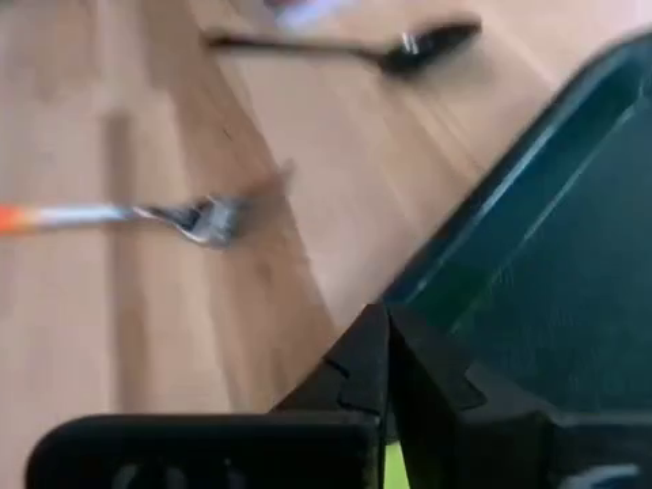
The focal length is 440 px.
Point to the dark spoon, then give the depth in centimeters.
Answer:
[410,55], 23.2 centimeters

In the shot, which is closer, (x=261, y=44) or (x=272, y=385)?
(x=272, y=385)

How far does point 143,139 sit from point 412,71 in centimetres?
15.3

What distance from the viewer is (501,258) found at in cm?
16.1

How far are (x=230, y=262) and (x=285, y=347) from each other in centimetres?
4.8

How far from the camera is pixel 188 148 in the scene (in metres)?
0.240

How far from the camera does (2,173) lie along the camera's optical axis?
0.875 ft

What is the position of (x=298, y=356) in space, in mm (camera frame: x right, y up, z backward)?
(-10, -42, -164)

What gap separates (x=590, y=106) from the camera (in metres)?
0.171

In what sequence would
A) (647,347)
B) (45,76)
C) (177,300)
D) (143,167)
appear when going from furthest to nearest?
(45,76)
(143,167)
(177,300)
(647,347)

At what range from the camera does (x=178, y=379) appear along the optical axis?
171mm

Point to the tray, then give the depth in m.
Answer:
[584, 285], 0.150 m

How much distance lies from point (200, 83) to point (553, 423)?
276mm

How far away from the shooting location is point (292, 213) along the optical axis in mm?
200

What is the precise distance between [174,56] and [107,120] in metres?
0.061

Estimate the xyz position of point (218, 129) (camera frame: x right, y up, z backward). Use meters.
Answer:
(-0.058, 0.062, -0.243)

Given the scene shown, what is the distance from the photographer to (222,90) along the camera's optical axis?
10.26 inches

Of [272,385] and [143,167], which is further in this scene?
[143,167]

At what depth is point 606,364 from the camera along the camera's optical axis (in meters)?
0.136
